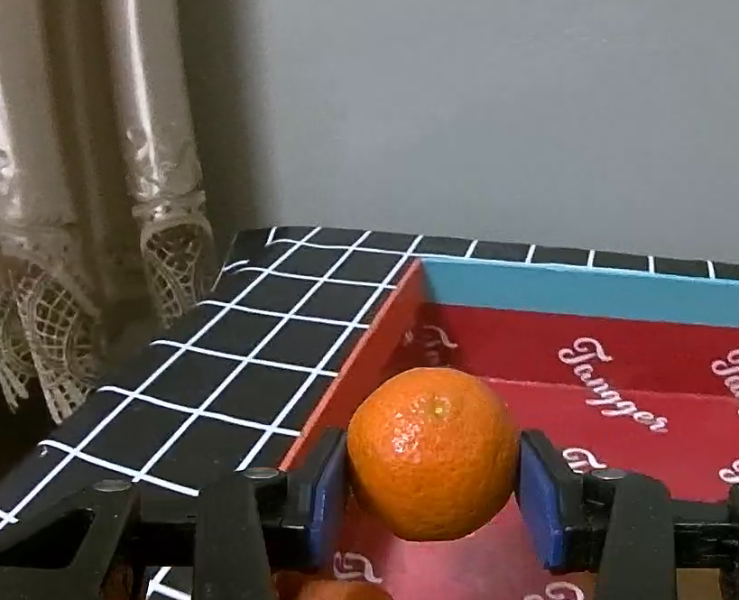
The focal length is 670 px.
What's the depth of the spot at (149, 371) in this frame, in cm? approx. 33.3 cm
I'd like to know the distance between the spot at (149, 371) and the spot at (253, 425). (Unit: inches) approx. 3.1 in
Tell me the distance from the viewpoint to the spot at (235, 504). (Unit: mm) approx. 93 mm
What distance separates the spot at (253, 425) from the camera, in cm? approx. 29.0 cm
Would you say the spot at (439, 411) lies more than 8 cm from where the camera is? yes
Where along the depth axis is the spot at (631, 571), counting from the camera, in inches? approx. 2.8 in
